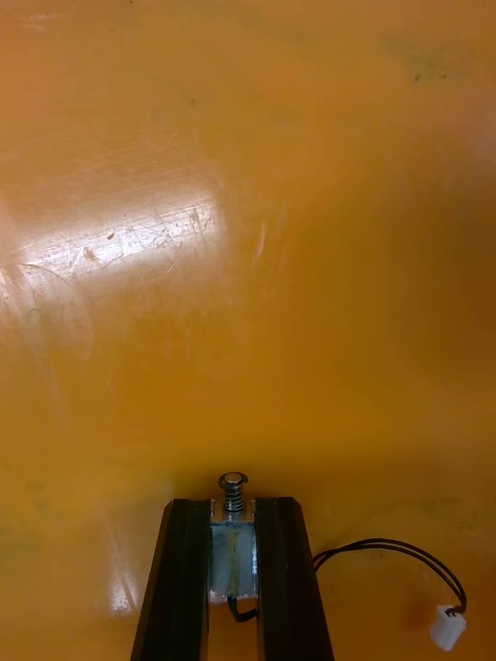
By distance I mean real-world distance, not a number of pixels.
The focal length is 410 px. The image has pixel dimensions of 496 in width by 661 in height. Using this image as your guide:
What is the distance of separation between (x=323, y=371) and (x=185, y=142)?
5.9 cm

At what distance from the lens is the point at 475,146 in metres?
0.083

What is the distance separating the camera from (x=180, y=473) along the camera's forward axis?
0.100 metres

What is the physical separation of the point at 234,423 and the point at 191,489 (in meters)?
0.021

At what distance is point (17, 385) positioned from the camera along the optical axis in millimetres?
97

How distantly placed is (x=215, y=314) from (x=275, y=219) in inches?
0.97

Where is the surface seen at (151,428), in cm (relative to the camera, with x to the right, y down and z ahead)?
(-2.1, 2.6, 9.8)

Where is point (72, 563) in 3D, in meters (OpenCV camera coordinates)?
(-0.044, 0.064, 0.107)

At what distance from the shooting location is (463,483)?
0.097m

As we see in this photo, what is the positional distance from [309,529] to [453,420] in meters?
0.044

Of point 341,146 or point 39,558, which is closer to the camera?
point 341,146

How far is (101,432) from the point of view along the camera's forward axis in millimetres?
99

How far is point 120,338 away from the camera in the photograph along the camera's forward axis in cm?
9.4

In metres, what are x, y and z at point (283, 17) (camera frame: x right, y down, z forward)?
(0.009, -0.060, 0.080)

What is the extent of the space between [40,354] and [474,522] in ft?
0.370

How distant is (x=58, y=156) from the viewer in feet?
0.285

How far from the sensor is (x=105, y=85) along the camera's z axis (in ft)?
0.275

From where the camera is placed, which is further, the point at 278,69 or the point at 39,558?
the point at 39,558

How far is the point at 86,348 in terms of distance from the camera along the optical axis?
9.5 centimetres

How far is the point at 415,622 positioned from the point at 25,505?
0.348ft
